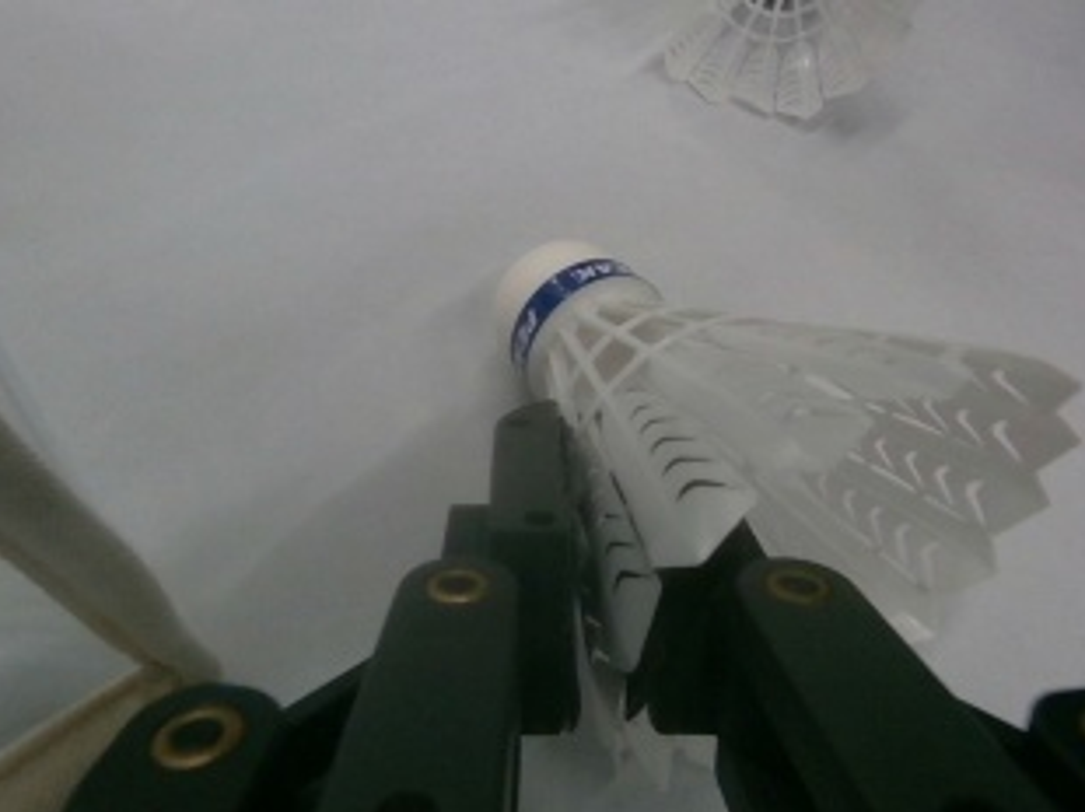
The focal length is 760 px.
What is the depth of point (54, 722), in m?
0.088
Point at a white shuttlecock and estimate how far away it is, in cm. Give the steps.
Position in the image: (771, 54)
Edges: (666, 59), (883, 59)
Apparent size = 883 − 666 = 217 px
Actual size ≈ 5.5 cm
Distance = focal length × actual size / apparent size = 760 × 5.5 / 217 = 19.3 cm
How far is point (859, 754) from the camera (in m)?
0.051
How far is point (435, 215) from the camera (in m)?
0.160
